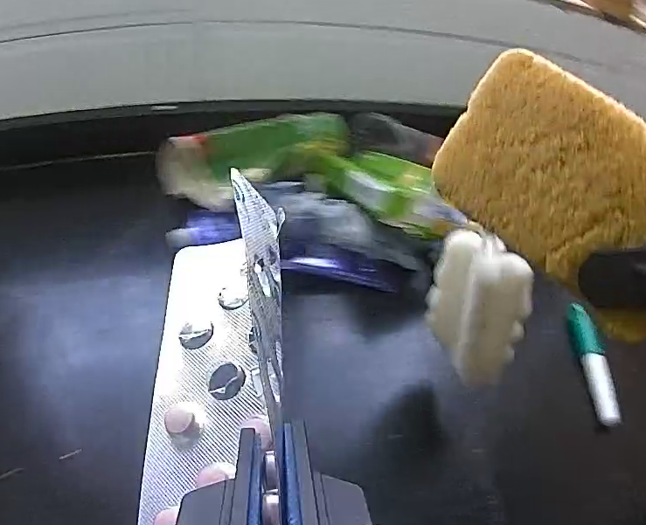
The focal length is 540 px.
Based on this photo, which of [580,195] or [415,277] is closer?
[580,195]

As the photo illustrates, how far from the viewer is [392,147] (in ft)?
1.367

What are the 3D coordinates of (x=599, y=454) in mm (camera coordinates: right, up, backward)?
(179, -116, -293)

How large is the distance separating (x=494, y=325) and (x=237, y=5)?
303 mm

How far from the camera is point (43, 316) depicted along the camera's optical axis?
30.5 centimetres

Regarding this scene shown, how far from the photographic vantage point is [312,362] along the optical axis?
0.313m

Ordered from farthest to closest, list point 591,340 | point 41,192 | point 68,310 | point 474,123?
point 41,192
point 591,340
point 68,310
point 474,123

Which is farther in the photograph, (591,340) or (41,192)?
(41,192)

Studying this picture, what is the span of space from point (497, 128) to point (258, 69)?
0.302 metres

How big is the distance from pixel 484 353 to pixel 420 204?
11.1 cm

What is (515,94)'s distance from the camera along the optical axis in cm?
17.0

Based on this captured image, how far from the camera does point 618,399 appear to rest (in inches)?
12.87

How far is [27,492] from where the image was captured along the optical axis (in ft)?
0.737

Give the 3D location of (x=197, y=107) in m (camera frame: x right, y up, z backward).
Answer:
(-0.103, 0.133, -0.432)

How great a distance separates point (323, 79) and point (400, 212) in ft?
0.584

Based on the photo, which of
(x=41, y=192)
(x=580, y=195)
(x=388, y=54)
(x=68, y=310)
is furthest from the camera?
(x=388, y=54)

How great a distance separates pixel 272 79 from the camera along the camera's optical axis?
43.9cm

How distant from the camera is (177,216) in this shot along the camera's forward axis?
1.268 ft

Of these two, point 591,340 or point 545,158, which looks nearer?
point 545,158

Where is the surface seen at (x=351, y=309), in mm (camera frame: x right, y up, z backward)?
(19, -30, -347)

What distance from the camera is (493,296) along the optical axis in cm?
25.2

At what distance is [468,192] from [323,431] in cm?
16.2

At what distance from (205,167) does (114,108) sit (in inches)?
4.43
